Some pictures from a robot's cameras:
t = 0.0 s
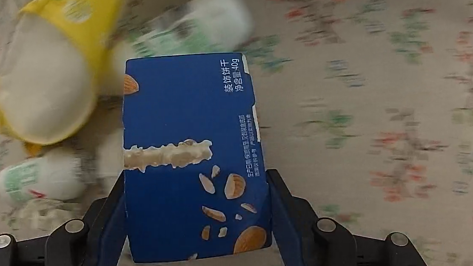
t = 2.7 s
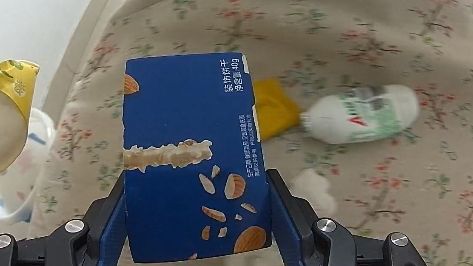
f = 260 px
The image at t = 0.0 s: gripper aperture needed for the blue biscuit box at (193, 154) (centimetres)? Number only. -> 5.7
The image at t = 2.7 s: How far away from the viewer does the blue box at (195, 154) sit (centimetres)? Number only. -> 10.5
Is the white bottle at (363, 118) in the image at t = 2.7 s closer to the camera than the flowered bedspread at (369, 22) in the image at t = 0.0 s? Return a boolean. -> False
